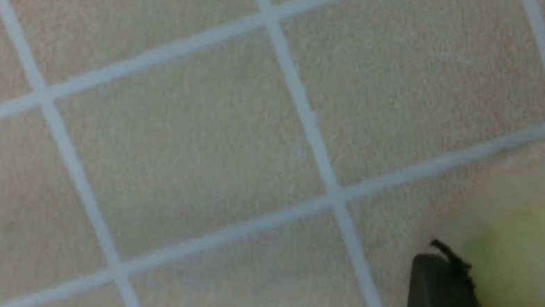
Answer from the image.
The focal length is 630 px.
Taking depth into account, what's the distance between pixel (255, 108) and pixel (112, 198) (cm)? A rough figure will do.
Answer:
The distance of pixel (255, 108) from pixel (112, 198) is about 4 centimeters.
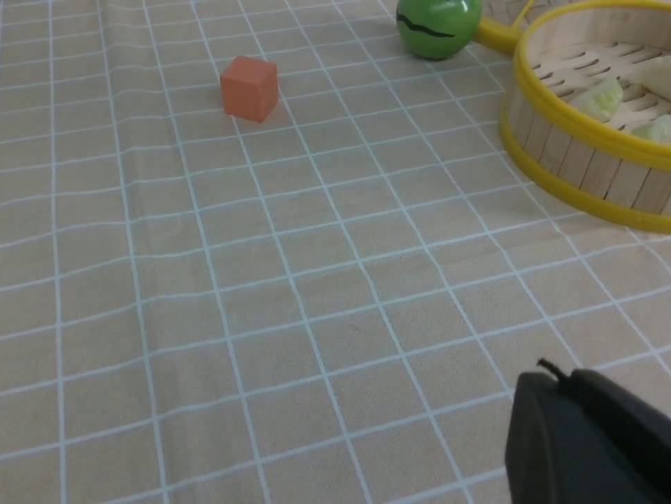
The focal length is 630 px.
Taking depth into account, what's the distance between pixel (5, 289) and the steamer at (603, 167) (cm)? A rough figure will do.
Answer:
The distance of pixel (5, 289) from the steamer at (603, 167) is about 40 centimeters.
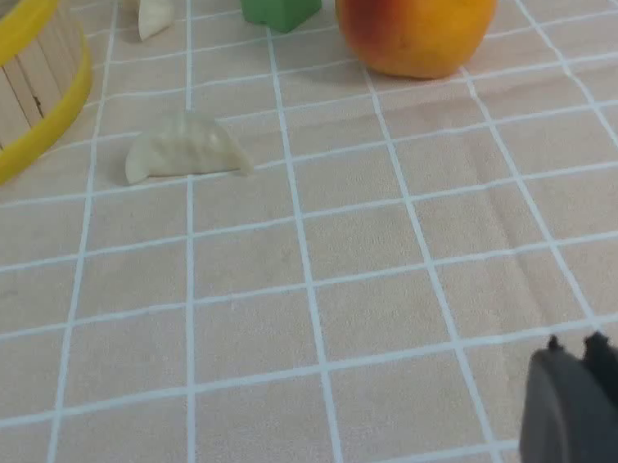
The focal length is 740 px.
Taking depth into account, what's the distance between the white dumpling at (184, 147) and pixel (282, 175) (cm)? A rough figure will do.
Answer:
The distance of the white dumpling at (184, 147) from pixel (282, 175) is about 5 centimeters.
